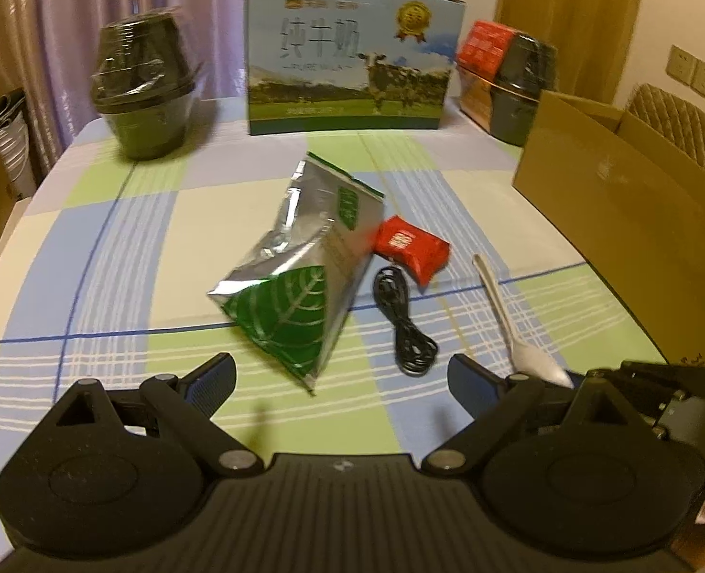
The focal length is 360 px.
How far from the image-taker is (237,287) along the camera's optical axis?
7.89 inches

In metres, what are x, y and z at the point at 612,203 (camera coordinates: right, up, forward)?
(0.247, 0.075, 0.265)

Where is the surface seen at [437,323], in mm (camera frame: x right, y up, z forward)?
(61, -27, 252)

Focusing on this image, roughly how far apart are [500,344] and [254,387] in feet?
0.563

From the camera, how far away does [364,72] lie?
38.8 centimetres

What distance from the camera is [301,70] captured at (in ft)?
1.202

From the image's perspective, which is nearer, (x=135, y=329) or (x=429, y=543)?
(x=429, y=543)

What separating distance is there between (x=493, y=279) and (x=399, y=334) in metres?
0.105

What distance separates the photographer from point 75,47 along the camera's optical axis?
76.8cm

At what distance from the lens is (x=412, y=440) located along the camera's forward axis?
7.50 inches

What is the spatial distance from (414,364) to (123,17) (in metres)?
1.376

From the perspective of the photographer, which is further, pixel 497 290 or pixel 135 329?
pixel 497 290

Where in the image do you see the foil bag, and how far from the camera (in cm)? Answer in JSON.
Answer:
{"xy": [297, 273], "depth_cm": 21.1}

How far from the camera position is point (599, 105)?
0.334m

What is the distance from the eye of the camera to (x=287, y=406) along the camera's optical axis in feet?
0.650

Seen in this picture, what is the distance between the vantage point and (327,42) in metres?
0.346

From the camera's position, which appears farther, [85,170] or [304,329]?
[85,170]

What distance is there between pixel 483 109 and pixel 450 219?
285 mm
